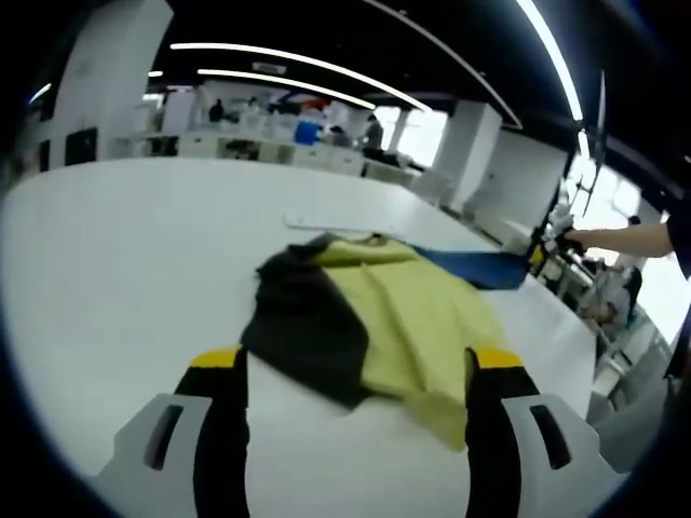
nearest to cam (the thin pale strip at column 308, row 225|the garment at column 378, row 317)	the garment
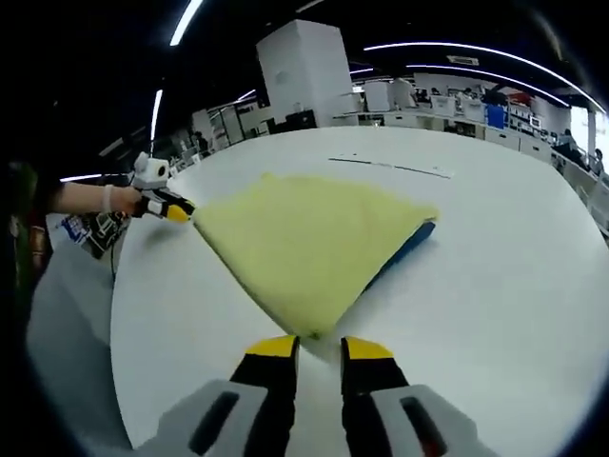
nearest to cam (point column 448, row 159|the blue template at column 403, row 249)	the blue template at column 403, row 249
